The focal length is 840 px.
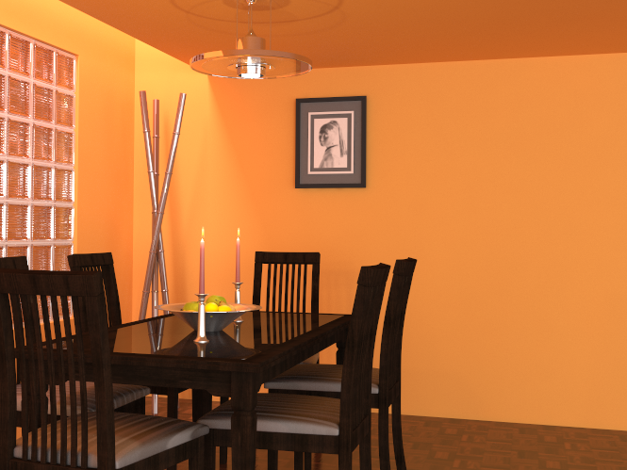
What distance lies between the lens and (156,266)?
414 cm

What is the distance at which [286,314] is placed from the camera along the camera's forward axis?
10.3 feet

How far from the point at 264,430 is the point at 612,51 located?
2611 millimetres

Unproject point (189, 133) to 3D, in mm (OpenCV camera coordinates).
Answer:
(-659, -539, 4391)

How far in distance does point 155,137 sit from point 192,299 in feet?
2.84

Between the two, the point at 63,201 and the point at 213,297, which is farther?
the point at 63,201

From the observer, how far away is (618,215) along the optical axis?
3.87 metres

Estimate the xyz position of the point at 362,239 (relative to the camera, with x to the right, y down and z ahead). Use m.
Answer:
(0.24, 0.02, 4.16)

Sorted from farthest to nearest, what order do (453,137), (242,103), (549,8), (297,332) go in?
(242,103) > (453,137) > (549,8) > (297,332)

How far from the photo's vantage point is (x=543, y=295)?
3954 millimetres

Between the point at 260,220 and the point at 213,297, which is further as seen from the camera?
the point at 260,220

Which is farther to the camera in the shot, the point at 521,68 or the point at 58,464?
the point at 521,68

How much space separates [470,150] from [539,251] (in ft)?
1.88

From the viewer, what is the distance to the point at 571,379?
12.9ft

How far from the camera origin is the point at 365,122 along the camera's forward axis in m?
4.13

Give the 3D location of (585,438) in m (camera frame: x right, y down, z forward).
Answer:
(1.18, 0.88, 3.71)

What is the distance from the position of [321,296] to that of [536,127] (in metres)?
1.32

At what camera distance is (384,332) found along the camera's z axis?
2.67 metres

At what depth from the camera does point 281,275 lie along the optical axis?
3559 millimetres

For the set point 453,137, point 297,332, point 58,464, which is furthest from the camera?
point 453,137

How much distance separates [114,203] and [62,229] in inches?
19.2

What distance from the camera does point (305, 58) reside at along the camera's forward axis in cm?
286

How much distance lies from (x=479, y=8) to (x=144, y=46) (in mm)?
2043
